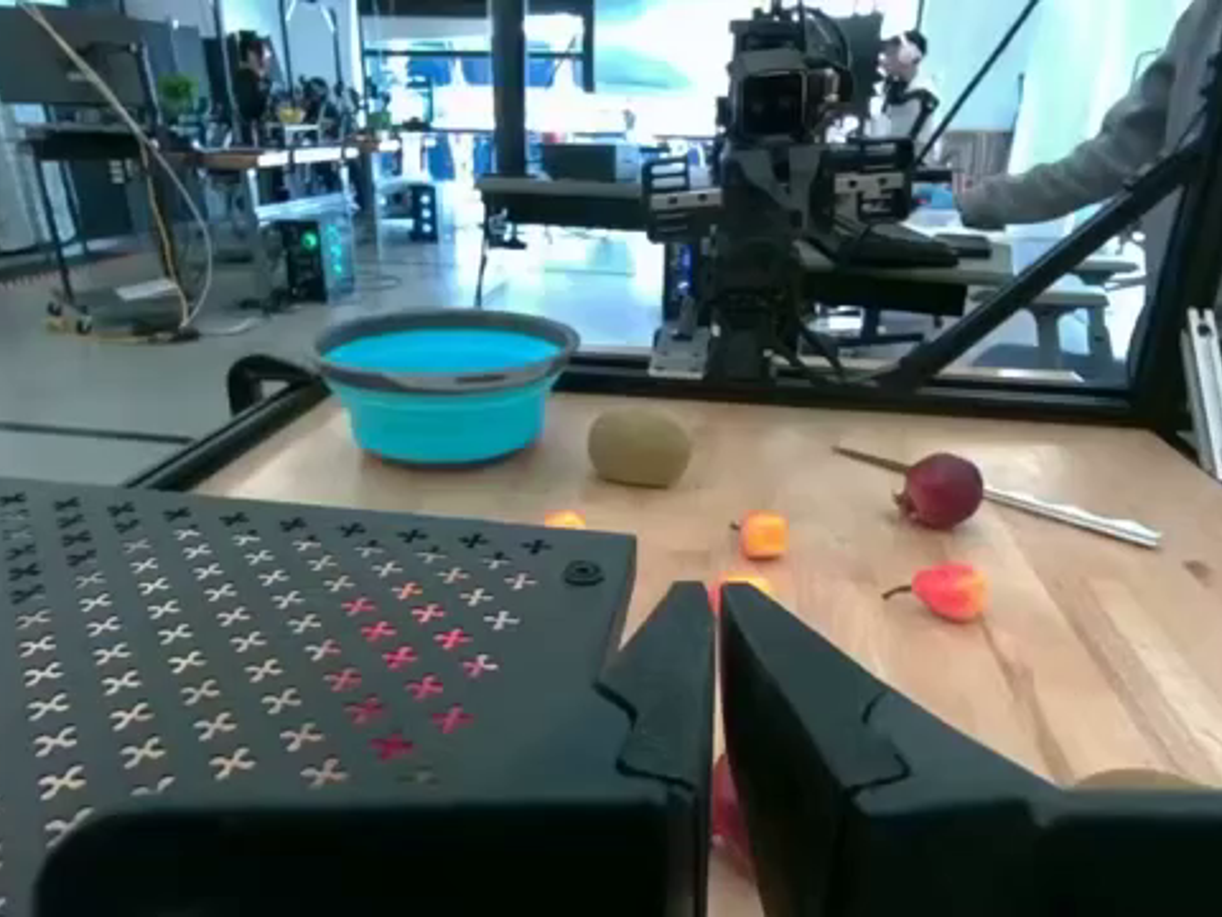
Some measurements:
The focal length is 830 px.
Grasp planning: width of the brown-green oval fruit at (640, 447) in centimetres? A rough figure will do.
7
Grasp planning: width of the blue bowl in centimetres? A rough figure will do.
15
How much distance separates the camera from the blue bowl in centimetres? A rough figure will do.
56
